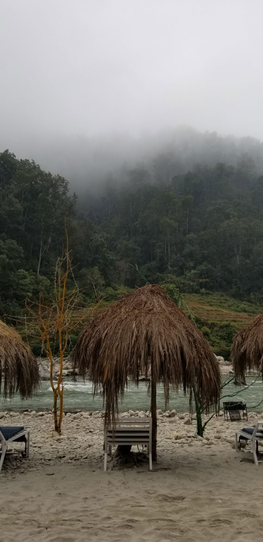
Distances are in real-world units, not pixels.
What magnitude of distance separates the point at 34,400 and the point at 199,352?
34.0ft

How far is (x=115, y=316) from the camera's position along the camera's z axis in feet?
15.7

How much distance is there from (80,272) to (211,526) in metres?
39.7

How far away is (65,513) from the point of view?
3.44 meters

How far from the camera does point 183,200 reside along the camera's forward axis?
6594 cm

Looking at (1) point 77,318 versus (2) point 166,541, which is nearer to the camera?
(2) point 166,541

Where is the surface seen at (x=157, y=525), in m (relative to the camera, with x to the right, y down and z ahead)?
(0.22, 2.14, 3.20)

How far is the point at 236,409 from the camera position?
9.49 meters

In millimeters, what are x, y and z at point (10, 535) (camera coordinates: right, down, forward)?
(-960, 2092, 3016)

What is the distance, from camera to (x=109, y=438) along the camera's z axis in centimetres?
473

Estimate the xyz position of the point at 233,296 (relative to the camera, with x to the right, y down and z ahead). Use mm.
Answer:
(12821, 3254, 47875)

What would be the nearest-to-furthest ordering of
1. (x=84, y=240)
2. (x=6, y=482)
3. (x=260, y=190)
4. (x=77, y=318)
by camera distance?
(x=6, y=482), (x=77, y=318), (x=84, y=240), (x=260, y=190)

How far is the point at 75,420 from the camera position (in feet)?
31.9

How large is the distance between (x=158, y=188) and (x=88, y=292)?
123 ft

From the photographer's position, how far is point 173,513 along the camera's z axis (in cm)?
345

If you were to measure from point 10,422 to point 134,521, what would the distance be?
7057 mm

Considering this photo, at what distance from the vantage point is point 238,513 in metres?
3.44

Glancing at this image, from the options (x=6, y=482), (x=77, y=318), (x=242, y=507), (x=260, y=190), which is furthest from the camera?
(x=260, y=190)

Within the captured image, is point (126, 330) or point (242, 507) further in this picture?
point (126, 330)

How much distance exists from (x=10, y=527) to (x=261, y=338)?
4211 millimetres

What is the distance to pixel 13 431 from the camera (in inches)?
200

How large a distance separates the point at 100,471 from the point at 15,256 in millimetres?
31394

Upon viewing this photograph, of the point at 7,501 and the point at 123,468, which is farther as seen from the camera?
the point at 123,468
